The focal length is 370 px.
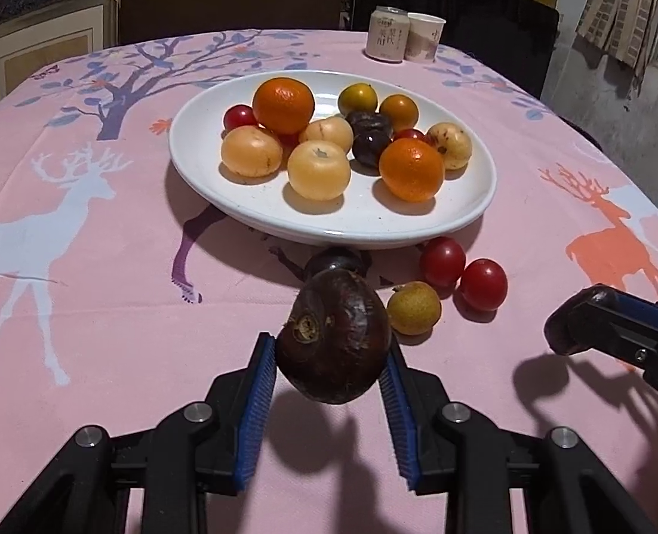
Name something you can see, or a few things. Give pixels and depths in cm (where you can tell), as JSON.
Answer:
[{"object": "small yellow fruit", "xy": [413, 308], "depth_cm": 18.0}, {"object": "dark brown water chestnut", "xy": [335, 338]}, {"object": "white plate", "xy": [236, 201]}, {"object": "can", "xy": [386, 35], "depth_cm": 49.0}, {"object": "paper cup", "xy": [425, 37], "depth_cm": 51.0}]

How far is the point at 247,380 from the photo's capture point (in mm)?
94

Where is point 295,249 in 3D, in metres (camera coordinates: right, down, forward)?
(-0.021, -0.011, 0.225)

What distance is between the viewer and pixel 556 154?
0.373 meters

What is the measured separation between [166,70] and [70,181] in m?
0.274

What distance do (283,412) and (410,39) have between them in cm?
59.8

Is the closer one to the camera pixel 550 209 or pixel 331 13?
pixel 550 209

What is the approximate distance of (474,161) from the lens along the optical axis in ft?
0.933

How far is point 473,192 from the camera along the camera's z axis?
0.844ft

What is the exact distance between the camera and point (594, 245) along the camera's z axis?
26.8cm

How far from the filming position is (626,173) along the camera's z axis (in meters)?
1.146

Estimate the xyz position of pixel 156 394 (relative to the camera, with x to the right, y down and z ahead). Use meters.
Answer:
(-0.080, 0.060, 0.151)

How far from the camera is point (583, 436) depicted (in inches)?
6.05

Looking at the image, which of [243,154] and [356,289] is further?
[243,154]

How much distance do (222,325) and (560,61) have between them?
76.77 inches

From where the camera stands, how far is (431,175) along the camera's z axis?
0.233 metres

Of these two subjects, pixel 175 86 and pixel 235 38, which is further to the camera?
pixel 235 38

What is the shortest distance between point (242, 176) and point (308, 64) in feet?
1.036
